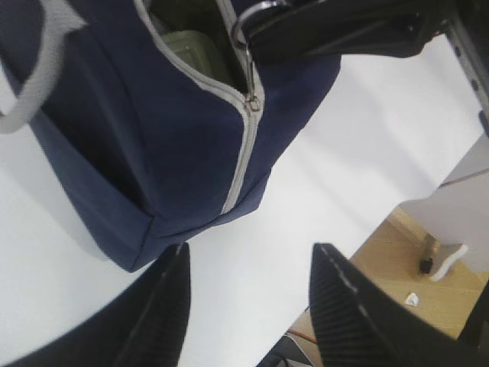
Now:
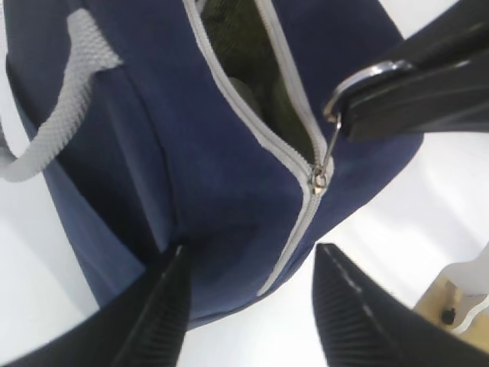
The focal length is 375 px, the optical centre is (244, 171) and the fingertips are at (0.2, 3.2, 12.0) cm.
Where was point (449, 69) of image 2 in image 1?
[314, 4]
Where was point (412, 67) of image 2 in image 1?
[287, 4]
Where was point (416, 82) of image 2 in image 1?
[293, 15]
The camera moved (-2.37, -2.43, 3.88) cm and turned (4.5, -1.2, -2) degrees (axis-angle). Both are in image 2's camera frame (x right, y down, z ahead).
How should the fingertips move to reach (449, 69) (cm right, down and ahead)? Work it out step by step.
Same point in image 1: (314, 4)
Lens distortion: small
Corrected for the turn = (314, 4) rotated by (-4.5, 1.2, 2) degrees = (325, 40)
Parallax in x = 325 - 449 = -124 px
Pixels from centre = 325 - 244 = 81 px
Depth = (focal length · move right - pixels from centre · move ahead) / parallax = (375 · (-2.37) - 81 · 3.88) / (-124) = (-888.75 - 314.28) / (-124) = -1203.03 / (-124) = 9.7 cm
Right of the camera = (x - centre x) · depth / focal length = (449 - 244) · 9.7 / 375 = 5.3 cm
Down from the camera = (y - centre y) · depth / focal length = (69 - 171) · 9.7 / 375 = -2.6 cm
Offset = (right, down, depth) - fingertips = (5.3, -2.6, 9.7) - (0.2, 3.2, 12.0) = (5.1, -5.8, -2.3) cm
Between the fingers? no
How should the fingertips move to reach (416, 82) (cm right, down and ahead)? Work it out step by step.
Same point in image 1: (293, 15)
Lens distortion: small
Corrected for the turn = (293, 15) rotated by (-4.5, 1.2, 2) degrees = (304, 50)
Parallax in x = 304 - 416 = -112 px
Pixels from centre = 304 - 244 = 60 px
Depth = (focal length · move right - pixels from centre · move ahead) / parallax = (375 · (-2.37) - 60 · 3.88) / (-112) = (-888.75 - 232.8) / (-112) = -1121.55 / (-112) = 10.0 cm
Right of the camera = (x - centre x) · depth / focal length = (416 - 244) · 10.0 / 375 = 4.6 cm
Down from the camera = (y - centre y) · depth / focal length = (82 - 171) · 10.0 / 375 = -2.4 cm
Offset = (right, down, depth) - fingertips = (4.6, -2.4, 10.0) - (0.2, 3.2, 12.0) = (4.4, -5.6, -2.0) cm
Between the fingers? no
